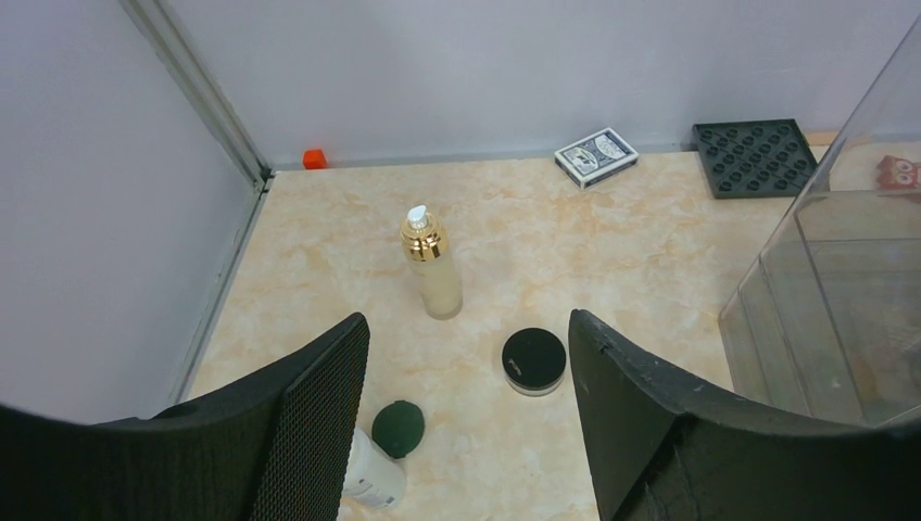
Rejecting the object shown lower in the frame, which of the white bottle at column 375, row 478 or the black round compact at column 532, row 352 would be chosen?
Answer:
the black round compact
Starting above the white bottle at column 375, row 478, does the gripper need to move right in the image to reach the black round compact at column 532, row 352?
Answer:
yes
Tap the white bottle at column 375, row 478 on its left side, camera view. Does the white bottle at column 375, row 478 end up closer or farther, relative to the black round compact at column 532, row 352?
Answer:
closer
